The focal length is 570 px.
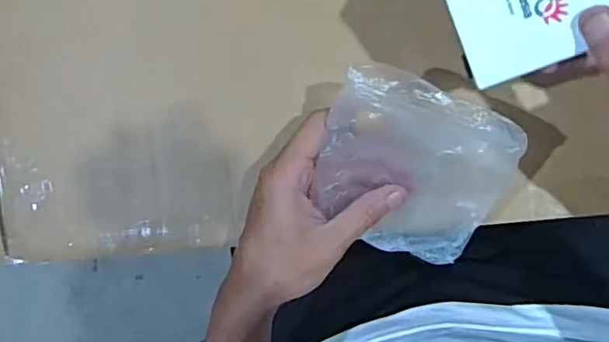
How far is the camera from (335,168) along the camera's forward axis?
1.197 ft

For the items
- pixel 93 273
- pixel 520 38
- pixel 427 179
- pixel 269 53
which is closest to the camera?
pixel 520 38

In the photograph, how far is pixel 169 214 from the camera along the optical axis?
0.43 meters

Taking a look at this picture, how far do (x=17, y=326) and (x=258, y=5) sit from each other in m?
1.21

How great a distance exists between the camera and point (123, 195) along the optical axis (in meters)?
0.44

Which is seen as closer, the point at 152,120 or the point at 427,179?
the point at 427,179

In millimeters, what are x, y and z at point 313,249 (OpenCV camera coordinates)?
(6, 49, 354)

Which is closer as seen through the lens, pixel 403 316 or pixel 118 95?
pixel 118 95

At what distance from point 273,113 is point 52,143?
17.8cm

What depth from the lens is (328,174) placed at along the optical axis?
1.202ft

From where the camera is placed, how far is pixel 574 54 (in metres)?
0.29

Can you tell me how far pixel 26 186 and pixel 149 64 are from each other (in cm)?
13.9

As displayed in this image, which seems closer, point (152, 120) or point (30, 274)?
point (152, 120)

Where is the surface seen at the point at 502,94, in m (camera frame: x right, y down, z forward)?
(0.138, -0.053, 0.394)

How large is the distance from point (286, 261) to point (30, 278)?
114.1cm

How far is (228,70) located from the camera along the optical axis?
430 millimetres

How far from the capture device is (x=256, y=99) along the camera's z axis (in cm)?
42.8

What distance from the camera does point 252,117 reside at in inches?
16.88

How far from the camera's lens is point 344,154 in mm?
360

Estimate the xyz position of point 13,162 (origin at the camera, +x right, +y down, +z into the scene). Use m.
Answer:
(-0.232, -0.006, 0.451)

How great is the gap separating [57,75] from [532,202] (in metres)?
0.37

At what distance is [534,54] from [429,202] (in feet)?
0.40

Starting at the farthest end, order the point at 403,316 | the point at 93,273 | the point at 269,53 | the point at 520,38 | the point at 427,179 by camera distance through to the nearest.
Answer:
the point at 93,273 → the point at 403,316 → the point at 269,53 → the point at 427,179 → the point at 520,38
